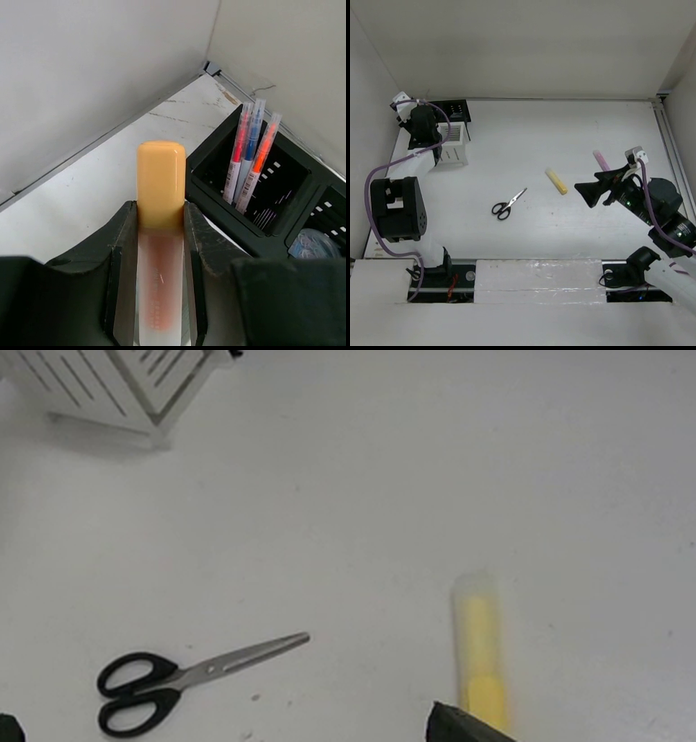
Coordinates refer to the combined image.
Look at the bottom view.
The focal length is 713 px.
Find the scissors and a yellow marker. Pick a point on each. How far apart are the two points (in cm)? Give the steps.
Scissors: pixel (203, 672), depth ≈ 48.7 cm
Yellow marker: pixel (482, 665), depth ≈ 40.0 cm
Difference across the image ≈ 16.3 cm
Depth difference = 48.7 − 40.0 = 8.7 cm
Distance = √(difference across the image² + depth difference²) = √(16.3² + 8.7²) = 18.5 cm
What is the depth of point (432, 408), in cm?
52.4
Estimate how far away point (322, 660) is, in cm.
45.7
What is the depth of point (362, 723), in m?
0.42
